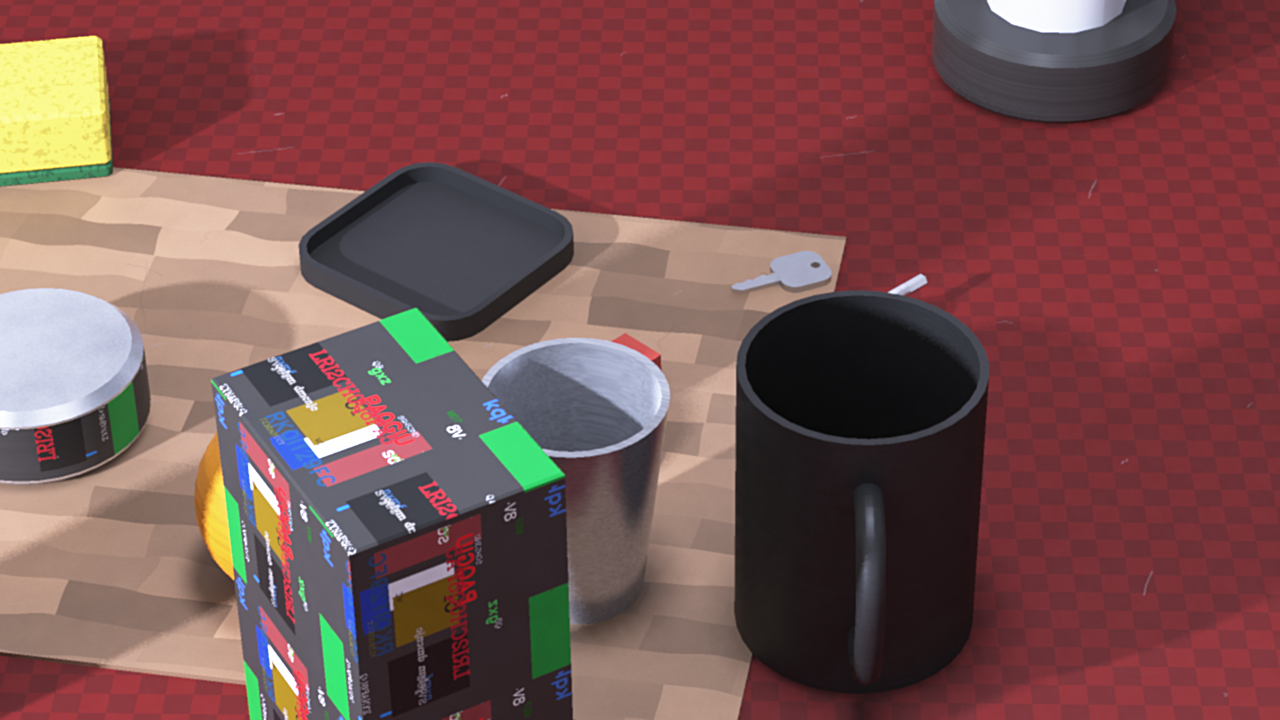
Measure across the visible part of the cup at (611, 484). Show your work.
Actual span ≈ 8.9 cm
Edge pixels: (559, 339), (644, 573)
Span in the image = √((644 − 559)² + (573 − 339)²) = 249 px
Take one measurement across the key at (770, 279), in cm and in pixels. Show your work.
Actual span ≈ 4.1 cm
Edge pixels: (731, 289), (827, 265)
Span in the image = √((827 − 731)² + (289 − 265)²) = 99 px
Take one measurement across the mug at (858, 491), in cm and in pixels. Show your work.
Actual span ≈ 8.3 cm
Edge pixels: (735, 490), (980, 493)
Span in the image = √((980 − 735)² + (493 − 490)²) = 245 px
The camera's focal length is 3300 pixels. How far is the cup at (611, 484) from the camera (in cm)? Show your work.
Depth = focal length × actual span ÷ span in the image = 3300 × 8.9 ÷ 249 = 118.0 cm
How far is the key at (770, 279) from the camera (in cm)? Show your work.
Depth = focal length × actual span ÷ span in the image = 3300 × 4.1 ÷ 99 = 136.7 cm
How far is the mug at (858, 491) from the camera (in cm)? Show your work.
Depth = focal length × actual span ÷ span in the image = 3300 × 8.3 ÷ 245 = 111.8 cm
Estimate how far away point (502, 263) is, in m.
1.342
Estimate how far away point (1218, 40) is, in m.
1.479
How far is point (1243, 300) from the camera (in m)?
1.325
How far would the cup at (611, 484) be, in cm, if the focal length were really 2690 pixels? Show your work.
Depth = focal length × actual span ÷ span in the image = 2690 × 8.9 ÷ 249 = 96.1 cm
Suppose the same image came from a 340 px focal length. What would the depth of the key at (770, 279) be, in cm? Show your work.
Depth = focal length × actual span ÷ span in the image = 340 × 4.1 ÷ 99 = 14.1 cm
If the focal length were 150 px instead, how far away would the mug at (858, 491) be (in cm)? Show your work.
Depth = focal length × actual span ÷ span in the image = 150 × 8.3 ÷ 245 = 5.1 cm
